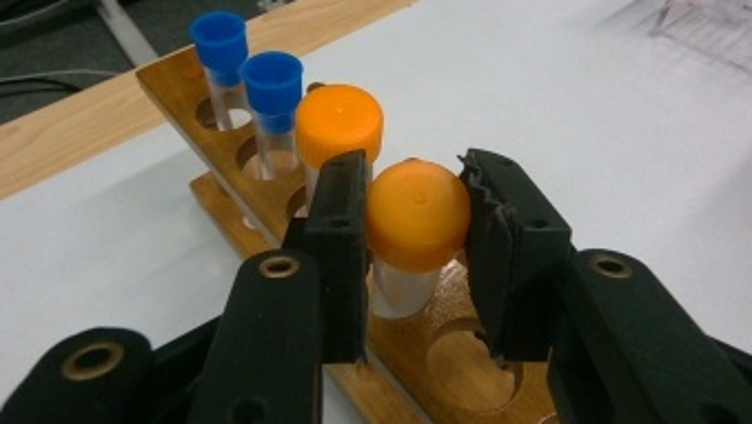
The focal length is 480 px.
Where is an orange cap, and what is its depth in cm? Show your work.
Position in the image: (418, 196)
Opposite edges: (418, 160), (418, 271)
Apparent size = 271 - 160 = 111 px
Actual size: about 2.0 cm
Depth = focal length * actual size / apparent size = 480 * 2.0 / 111 = 8.6 cm
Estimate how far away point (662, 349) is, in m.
0.05
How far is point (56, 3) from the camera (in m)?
1.60
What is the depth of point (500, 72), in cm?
32.2
